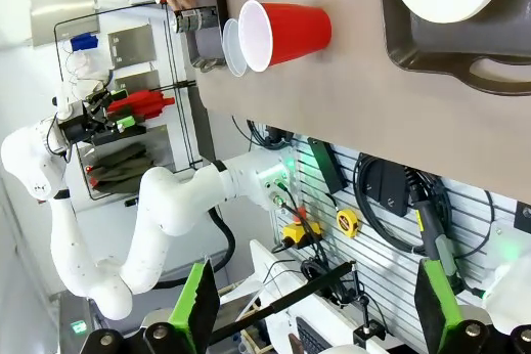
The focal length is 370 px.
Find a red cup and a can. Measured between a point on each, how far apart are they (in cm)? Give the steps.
Red cup: at (279, 33), depth ≈ 44.1 cm
Can: at (188, 20), depth ≈ 82.8 cm
Offset across the image ≈ 32.4 cm
Depth offset = 82.8 − 44.1 = 38.7 cm
Distance = √(offset across the image² + depth offset²) = √(32.4² + 38.7²) = 50.5 cm
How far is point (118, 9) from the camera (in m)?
3.152
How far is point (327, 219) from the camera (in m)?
0.953
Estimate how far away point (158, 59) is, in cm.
364.3
